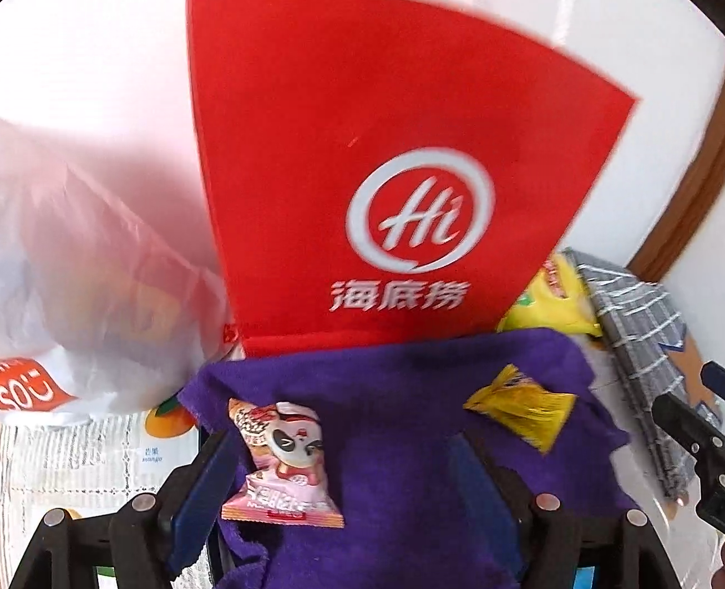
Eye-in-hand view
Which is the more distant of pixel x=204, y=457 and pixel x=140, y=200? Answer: pixel x=140, y=200
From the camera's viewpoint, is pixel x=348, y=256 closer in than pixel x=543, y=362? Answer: yes
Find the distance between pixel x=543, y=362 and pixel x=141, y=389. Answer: roughly 13.5 inches
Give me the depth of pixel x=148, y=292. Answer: roughly 7.3 inches
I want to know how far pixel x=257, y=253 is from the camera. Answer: roughly 7.1 inches
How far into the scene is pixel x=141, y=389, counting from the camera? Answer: roughly 7.6 inches
